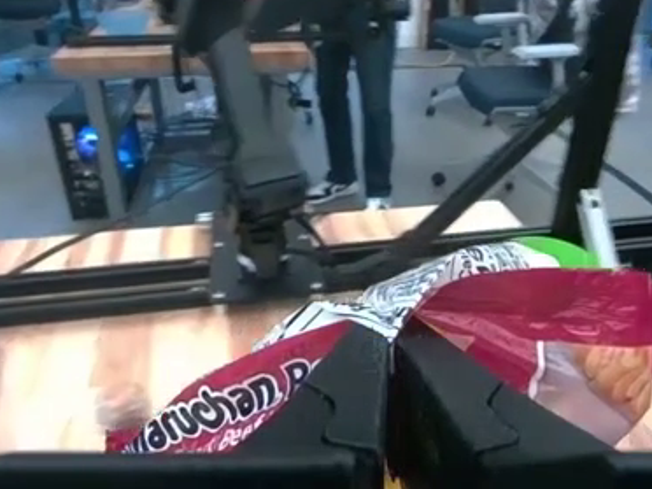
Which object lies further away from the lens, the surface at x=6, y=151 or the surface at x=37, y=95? The surface at x=37, y=95 is farther.
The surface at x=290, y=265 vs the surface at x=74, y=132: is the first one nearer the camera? yes
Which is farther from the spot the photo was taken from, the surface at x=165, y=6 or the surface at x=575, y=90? The surface at x=575, y=90 is deeper.
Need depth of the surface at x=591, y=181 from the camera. It's about 63.2 centimeters away.
